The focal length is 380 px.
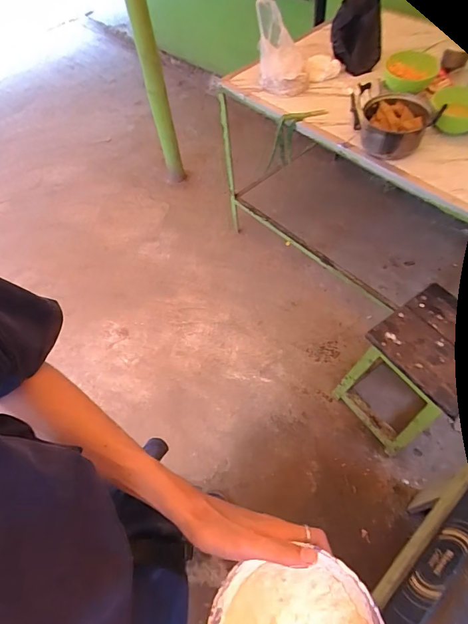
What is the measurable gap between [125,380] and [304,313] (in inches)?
31.97

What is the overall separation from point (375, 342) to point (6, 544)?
3.223 ft

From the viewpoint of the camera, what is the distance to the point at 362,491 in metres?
1.280

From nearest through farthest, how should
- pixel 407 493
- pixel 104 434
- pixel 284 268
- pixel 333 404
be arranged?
1. pixel 104 434
2. pixel 407 493
3. pixel 333 404
4. pixel 284 268

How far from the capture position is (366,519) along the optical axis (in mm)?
1226

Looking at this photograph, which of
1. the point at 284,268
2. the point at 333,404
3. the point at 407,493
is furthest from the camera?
the point at 284,268

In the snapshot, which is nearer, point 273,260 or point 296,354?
point 296,354

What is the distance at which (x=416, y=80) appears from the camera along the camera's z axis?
1213 mm

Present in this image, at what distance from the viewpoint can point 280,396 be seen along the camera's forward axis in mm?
1462

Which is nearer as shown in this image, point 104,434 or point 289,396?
point 104,434

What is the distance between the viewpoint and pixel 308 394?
1458 mm

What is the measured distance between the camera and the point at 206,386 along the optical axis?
59.05 inches

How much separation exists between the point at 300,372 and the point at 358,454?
1.179 ft

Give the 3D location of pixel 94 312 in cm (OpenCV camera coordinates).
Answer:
(-66.3, 0.2, 179.2)

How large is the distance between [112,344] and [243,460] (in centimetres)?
72.8

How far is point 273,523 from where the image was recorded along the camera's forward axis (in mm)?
376

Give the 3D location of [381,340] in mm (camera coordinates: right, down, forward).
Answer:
(408, 78, 1048)

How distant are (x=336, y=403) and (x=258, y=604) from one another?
1.128 meters

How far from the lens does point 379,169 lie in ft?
3.594

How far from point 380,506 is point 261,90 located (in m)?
1.470

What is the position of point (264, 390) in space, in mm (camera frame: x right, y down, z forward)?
(121, 305, 1479)

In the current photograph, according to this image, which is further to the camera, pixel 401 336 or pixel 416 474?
pixel 416 474

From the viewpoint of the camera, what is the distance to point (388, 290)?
1.789 metres
